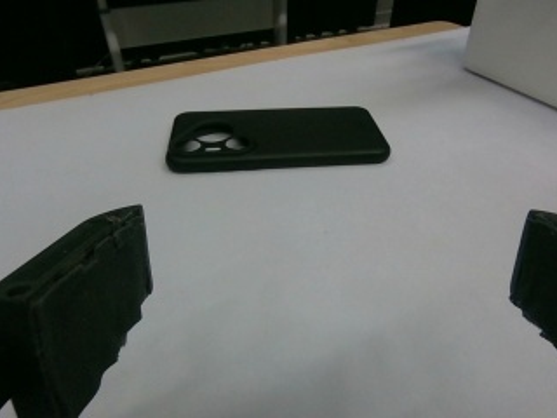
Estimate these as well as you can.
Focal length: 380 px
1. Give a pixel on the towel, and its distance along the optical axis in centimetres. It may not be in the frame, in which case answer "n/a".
n/a
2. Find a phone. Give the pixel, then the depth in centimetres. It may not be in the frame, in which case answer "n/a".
275,136, 29.0 cm
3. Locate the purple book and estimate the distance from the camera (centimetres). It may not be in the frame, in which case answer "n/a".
n/a
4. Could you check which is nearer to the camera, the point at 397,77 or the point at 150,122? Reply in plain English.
The point at 150,122 is closer.
